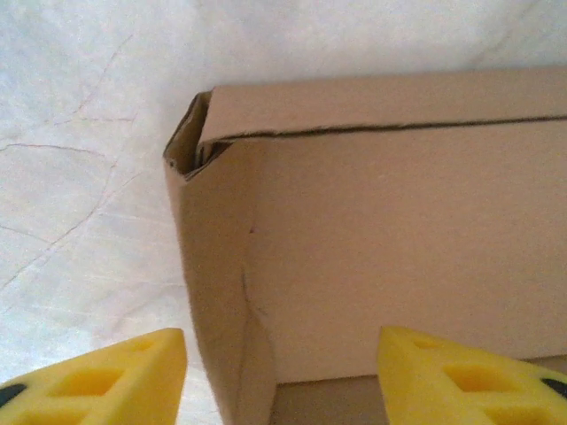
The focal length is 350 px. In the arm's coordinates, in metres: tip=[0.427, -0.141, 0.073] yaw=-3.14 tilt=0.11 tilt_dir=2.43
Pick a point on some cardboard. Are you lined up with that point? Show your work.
Cardboard: at (343, 208)
Spot straight below the gripper: (268, 235)
Gap right in the picture ≈ 0.030 m
Gap up in the picture ≈ 0.010 m
Picture right, in the arm's axes = (cos(yaw), sin(yaw)) = (cos(-3.14), sin(-3.14)) = (-1.000, -0.002)
Picture up, in the arm's axes = (-sin(yaw), cos(yaw)) = (0.002, -1.000)
Move = gap right × picture right + gap up × picture up = 0.030 × (-1.000, -0.002) + 0.010 × (0.002, -1.000) = (-0.030, -0.010) m
Goal = tip + move = (0.427, -0.141) + (-0.030, -0.010) = (0.397, -0.151) m
Length of the move = √((-0.030)² + (-0.010)²) = 0.032 m
Lined up (within 0.02 m)? 0.032 ≥ 0.02, so no
